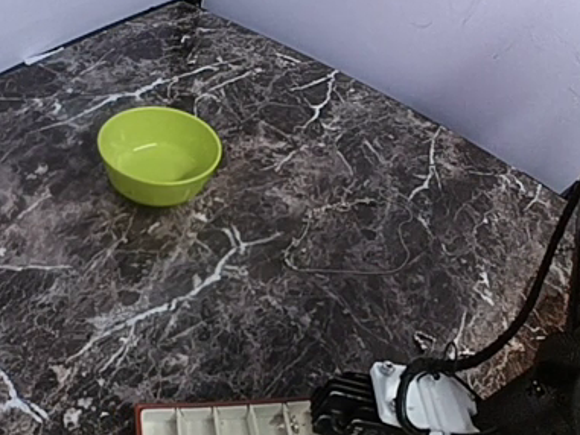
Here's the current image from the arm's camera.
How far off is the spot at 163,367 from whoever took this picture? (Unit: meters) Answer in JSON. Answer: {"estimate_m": 0.365}
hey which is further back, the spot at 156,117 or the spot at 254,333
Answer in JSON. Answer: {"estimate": "spot at 156,117"}
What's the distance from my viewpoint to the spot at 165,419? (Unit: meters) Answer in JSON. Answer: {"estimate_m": 0.321}
